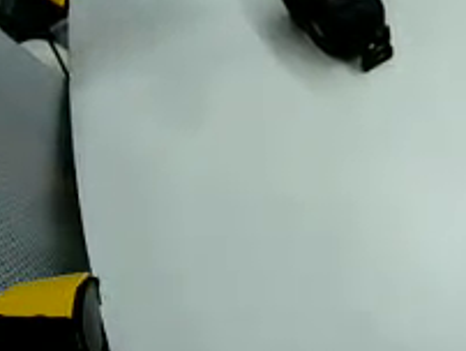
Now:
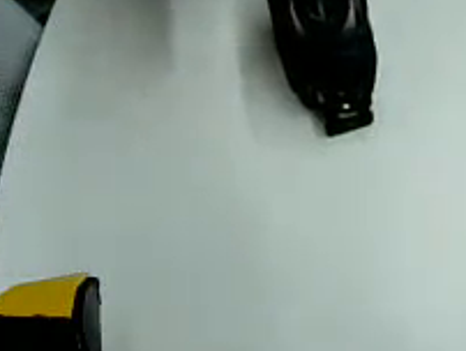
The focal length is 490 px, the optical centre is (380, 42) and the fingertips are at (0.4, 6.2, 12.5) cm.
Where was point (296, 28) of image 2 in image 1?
out of view
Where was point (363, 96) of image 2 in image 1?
[383, 35]
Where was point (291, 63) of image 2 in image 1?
[320, 27]
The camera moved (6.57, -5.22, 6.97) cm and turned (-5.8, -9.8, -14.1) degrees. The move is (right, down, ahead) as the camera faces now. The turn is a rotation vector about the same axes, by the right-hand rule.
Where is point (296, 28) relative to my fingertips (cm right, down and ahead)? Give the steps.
Match in image 1: out of view, so can't triangulate
Depth: about 21.7 cm
Right of the camera = (x - centre x) * depth / focal length = (296 - 380) * 21.7 / 490 = -3.7 cm
Down from the camera = (y - centre y) * depth / focal length = (28 - 42) * 21.7 / 490 = -0.6 cm
From the fingertips = (right, down, depth) - fingertips = (-3.7, -0.6, 21.7) - (0.4, 6.2, 12.5) = (-4.1, -6.8, 9.2) cm
If I closed now, would that point be between the fingertips? no
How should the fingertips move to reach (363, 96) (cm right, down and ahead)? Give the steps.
Match in image 1: (383, 35)
Lens distortion: small
With the camera's turn undone = (383, 35) rotated by (5.8, 9.8, 14.1) degrees = (475, -4)
Disparity in x = 475 - 363 = 112 px
Pixels from centre = 475 - 380 = 95 px
Depth = (focal length * move right - pixels from centre * move ahead) / disparity = (490 * 6.57 - 95 * 6.97) / 112 = (3219.3 - 662.15) / 112 = 2557.15 / 112 = 22.8 cm
Right of the camera = (x - centre x) * depth / focal length = (363 - 380) * 22.8 / 490 = -0.8 cm
Down from the camera = (y - centre y) * depth / focal length = (96 - 42) * 22.8 / 490 = 2.5 cm
From the fingertips = (right, down, depth) - fingertips = (-0.8, 2.5, 22.8) - (0.4, 6.2, 12.5) = (-1.2, -3.7, 10.3) cm
If I closed now, would that point be between the fingertips? no
